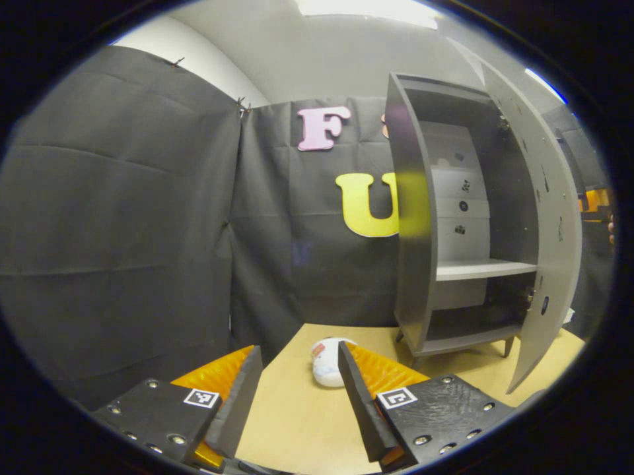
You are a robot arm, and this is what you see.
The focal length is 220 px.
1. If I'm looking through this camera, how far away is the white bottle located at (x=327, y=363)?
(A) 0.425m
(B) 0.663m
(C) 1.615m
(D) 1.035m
A
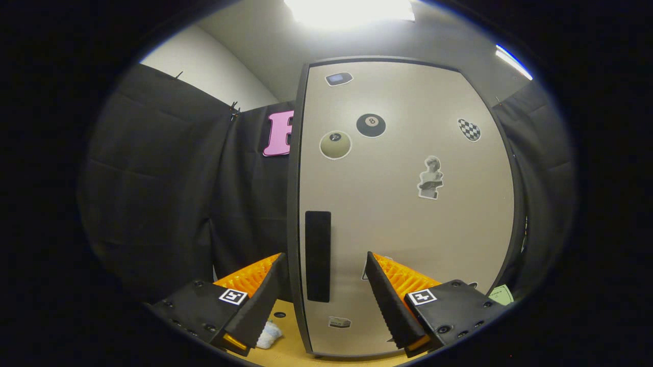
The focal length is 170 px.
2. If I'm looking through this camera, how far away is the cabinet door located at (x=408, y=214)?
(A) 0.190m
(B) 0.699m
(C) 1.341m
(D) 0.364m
A
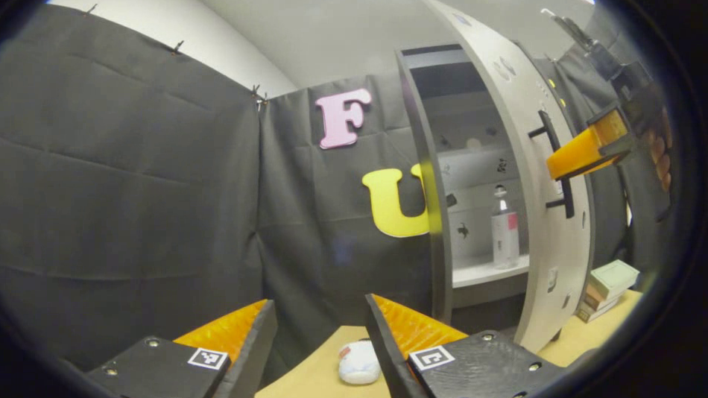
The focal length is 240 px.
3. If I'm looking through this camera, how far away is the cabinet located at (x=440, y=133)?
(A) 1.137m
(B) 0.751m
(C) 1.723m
B
